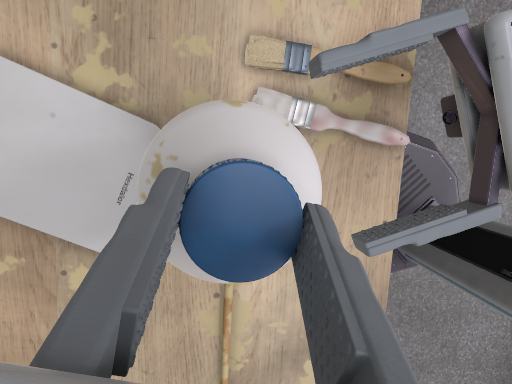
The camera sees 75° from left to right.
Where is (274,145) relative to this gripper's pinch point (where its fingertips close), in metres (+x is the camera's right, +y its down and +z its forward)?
(0.015, -0.026, 0.024)

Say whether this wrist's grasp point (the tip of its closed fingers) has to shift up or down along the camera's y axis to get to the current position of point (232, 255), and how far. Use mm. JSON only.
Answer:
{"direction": "down", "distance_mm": 22}

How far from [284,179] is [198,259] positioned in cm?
4.5

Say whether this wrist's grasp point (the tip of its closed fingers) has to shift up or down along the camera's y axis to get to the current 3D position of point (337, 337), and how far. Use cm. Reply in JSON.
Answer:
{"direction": "down", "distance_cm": 3.3}

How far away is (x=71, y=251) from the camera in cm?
41.6

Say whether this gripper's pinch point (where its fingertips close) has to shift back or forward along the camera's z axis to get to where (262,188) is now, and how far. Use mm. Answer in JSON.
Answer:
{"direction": "back", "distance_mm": 21}

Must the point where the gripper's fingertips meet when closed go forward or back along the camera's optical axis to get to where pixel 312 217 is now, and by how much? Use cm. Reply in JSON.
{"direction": "back", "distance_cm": 2.1}

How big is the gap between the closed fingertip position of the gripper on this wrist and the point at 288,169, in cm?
3.5

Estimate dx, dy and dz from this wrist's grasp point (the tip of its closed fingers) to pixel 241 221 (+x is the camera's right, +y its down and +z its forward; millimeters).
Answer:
(0, 9, -20)

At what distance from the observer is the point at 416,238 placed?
20.7 cm

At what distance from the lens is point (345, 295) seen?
9.0cm

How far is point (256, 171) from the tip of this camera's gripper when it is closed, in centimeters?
2.5

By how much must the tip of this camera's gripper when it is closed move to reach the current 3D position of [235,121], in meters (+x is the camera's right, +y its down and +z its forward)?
(-0.005, -0.039, 0.027)

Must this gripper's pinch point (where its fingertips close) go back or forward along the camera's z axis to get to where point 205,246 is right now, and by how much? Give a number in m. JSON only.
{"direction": "back", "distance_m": 0.020}

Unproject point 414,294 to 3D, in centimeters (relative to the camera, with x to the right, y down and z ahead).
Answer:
(71.9, 46.5, 150.8)

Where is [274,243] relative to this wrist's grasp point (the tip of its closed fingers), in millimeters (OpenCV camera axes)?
(13, 17, -17)

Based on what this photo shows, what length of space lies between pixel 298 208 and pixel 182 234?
45 mm

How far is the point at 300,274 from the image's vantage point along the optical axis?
12.1 centimetres

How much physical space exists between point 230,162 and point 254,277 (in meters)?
0.046

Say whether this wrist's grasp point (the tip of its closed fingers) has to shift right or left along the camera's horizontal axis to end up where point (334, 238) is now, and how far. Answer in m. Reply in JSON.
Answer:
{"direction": "right", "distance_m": 0.033}
